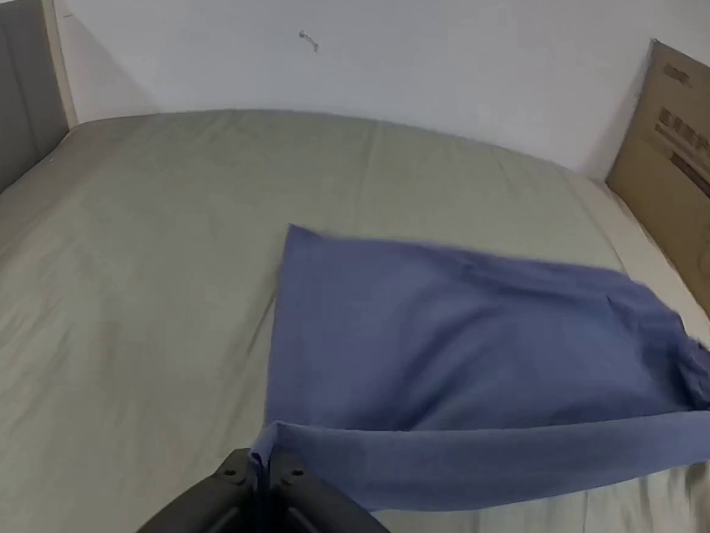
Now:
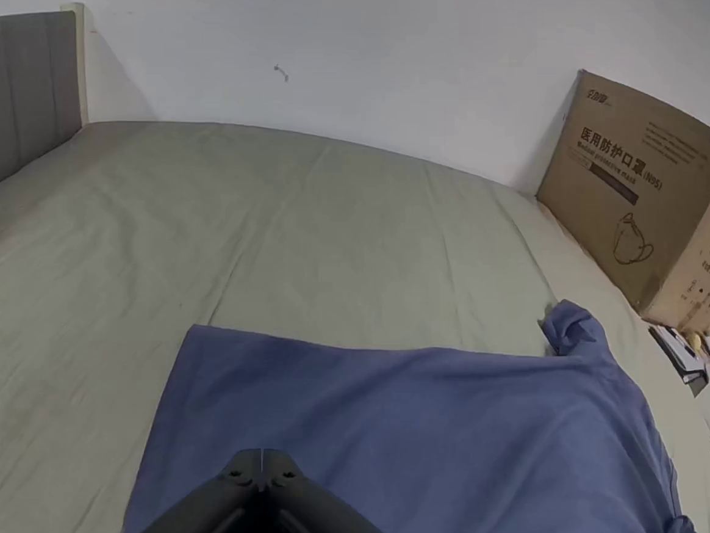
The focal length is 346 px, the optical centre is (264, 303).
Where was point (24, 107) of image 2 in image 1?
out of view
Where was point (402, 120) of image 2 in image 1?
[460, 96]
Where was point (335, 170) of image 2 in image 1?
[395, 172]
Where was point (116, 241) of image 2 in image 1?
[96, 344]
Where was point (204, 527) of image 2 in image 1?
on the gripper
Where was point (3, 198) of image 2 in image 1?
out of view
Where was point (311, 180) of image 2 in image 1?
[369, 192]
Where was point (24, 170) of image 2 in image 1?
out of view
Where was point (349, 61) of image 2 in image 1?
[392, 24]
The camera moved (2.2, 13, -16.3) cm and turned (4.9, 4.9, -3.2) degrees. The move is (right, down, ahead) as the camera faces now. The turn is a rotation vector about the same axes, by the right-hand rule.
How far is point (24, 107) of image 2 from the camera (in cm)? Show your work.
Same point in image 1: out of view, so can't triangulate
Depth ≈ 58.7 cm
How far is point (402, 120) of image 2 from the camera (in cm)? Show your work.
Same point in image 1: (460, 96)
Lens distortion: too large to triangulate
Depth ≈ 86.4 cm
